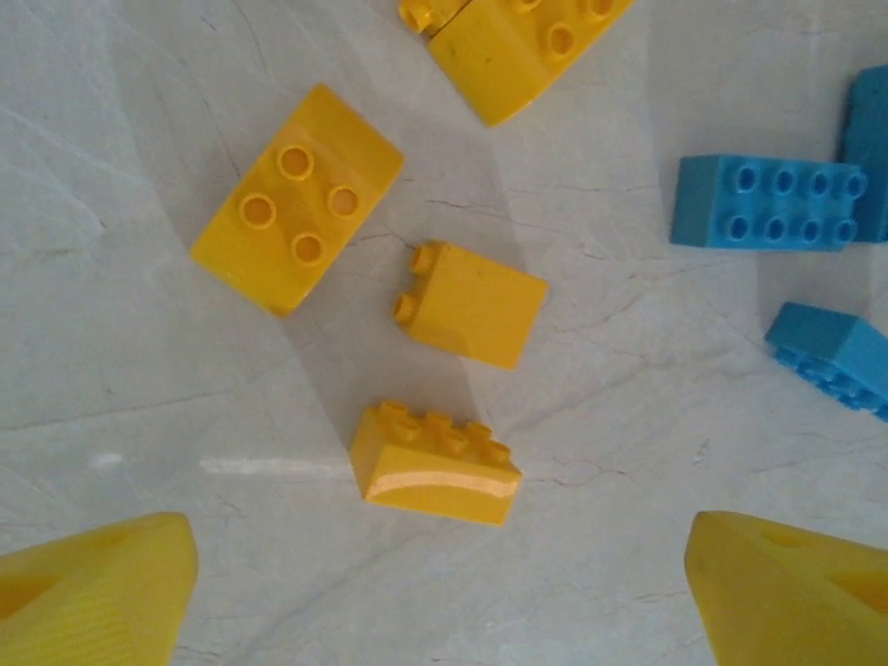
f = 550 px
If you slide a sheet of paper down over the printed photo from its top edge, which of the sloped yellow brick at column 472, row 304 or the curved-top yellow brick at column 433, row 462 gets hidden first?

The sloped yellow brick.

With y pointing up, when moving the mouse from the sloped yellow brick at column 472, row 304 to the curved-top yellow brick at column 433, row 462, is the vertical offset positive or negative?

Negative.

